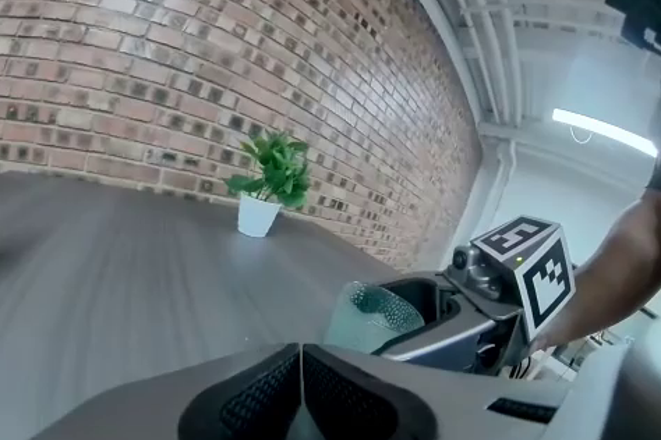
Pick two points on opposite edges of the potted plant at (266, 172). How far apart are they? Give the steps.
Real size: about 22.1 cm
Edges: (265, 138), (269, 228)
Size in the image = sqrt((269 - 265)^2 + (228 - 138)^2) = 90 px
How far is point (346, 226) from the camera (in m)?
1.203
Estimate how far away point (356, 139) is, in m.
0.985
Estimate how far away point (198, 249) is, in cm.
35.5
